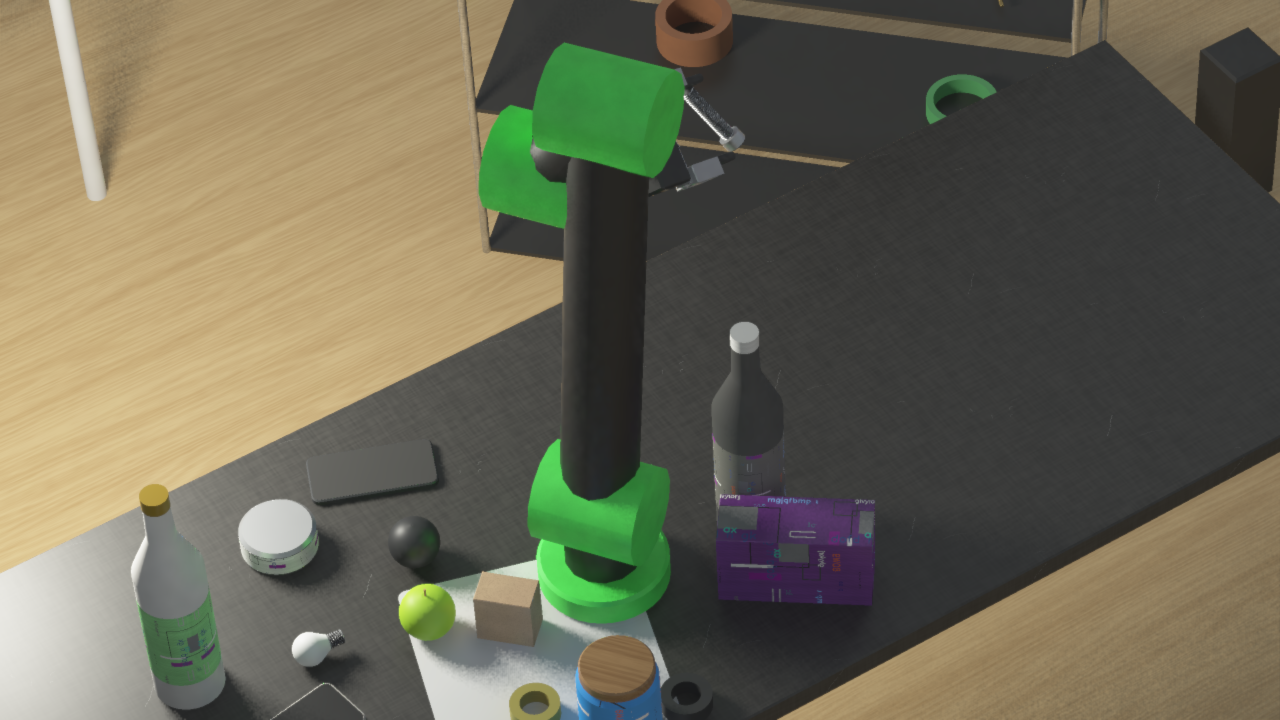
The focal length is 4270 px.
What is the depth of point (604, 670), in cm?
437.3
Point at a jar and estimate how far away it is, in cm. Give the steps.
Location: (618, 681)
Endpoints: (575, 677), (659, 677)
Apparent size = 659 - 575 = 84 px
Real size ≈ 8.6 cm
Distance = focal length × real size / apparent size = 4270 × 8.6 / 84 = 437.2 cm
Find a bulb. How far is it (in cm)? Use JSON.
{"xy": [315, 647], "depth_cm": 452.2}
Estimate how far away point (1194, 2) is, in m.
6.144
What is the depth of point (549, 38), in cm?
575.5
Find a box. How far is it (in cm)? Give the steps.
Location: (508, 609)
Endpoints: (473, 603), (542, 614)
Apparent size = √((542 - 473)² + (614 - 603)²) = 70 px
Real size ≈ 7.4 cm
Distance = focal length × real size / apparent size = 4270 × 7.4 / 70 = 451.4 cm
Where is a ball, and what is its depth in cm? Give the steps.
Location: (414, 542)
Endpoints: (388, 542), (439, 542)
Apparent size = 439 - 388 = 51 px
Real size ≈ 5.5 cm
Distance = focal length × real size / apparent size = 4270 × 5.5 / 51 = 460.5 cm
